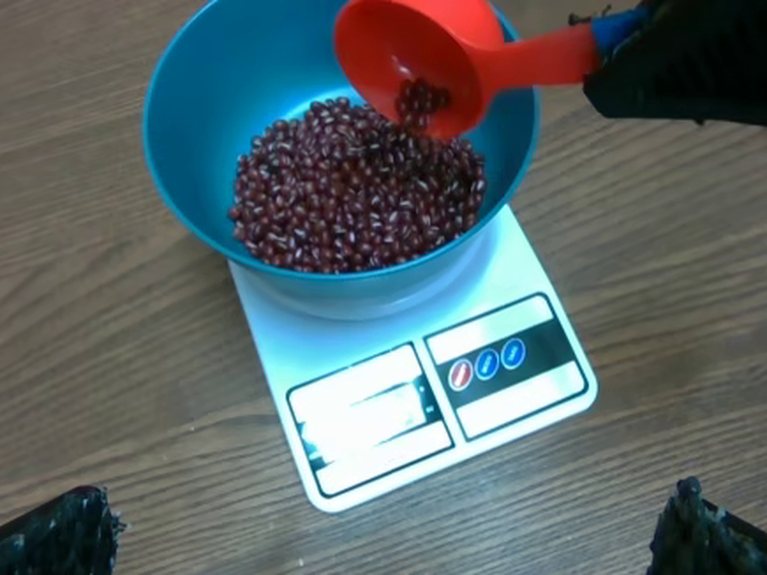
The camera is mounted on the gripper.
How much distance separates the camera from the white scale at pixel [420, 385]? The white scale sits about 282 mm away.
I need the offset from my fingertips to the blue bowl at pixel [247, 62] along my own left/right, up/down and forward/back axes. 73 mm left, 62 mm up and 243 mm forward, relative to the hand.
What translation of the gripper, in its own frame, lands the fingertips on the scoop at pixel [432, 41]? 14 mm right, 71 mm up and 153 mm forward in the gripper frame.
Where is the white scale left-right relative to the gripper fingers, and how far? Best guess: 13 mm right.
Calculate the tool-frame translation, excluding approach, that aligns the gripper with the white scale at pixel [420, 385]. Aligning the claw with the white scale at pixel [420, 385] in the tool frame takes 13 mm right and 81 mm down.
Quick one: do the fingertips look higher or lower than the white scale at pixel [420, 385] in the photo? The fingertips are lower in the photo.
